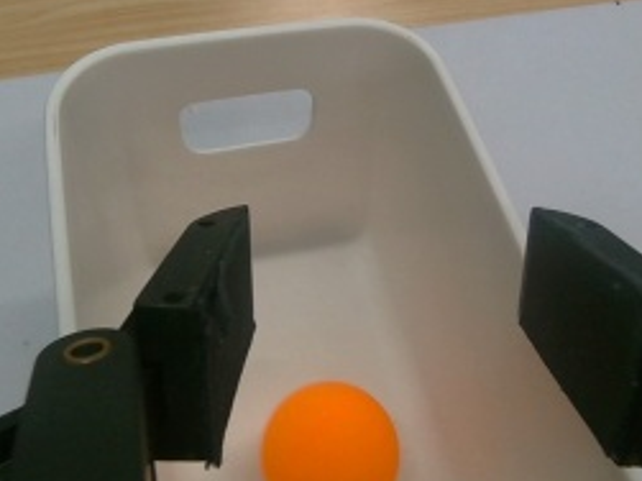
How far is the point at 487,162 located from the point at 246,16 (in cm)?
24.3

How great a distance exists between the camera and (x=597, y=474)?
101mm

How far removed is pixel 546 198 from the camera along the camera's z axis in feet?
0.820

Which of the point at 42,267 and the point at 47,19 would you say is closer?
the point at 42,267

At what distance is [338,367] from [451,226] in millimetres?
78

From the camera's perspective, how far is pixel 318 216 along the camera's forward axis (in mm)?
215

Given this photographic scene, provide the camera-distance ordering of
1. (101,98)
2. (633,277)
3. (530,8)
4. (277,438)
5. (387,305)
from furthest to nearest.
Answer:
(530,8), (387,305), (277,438), (101,98), (633,277)

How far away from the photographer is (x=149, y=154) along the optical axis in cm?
17.2

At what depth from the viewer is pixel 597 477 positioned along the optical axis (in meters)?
0.100

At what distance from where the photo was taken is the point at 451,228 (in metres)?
0.153

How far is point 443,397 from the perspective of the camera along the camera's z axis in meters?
0.180

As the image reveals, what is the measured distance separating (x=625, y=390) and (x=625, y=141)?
0.234m

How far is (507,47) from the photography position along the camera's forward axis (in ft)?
0.976

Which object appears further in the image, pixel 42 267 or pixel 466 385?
pixel 42 267

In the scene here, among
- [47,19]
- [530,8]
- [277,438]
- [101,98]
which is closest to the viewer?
[101,98]

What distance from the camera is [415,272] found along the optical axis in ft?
0.606

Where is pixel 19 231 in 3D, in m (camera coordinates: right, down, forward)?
(-0.124, -0.004, 0.231)

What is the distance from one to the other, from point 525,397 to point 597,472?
0.032m

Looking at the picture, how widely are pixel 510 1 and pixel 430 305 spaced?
0.853 ft

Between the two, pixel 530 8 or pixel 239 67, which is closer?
pixel 239 67

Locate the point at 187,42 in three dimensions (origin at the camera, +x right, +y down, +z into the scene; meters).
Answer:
(-0.035, -0.052, 0.147)

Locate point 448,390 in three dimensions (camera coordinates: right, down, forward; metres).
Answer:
(0.041, 0.048, 0.176)

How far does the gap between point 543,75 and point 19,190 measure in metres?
0.259
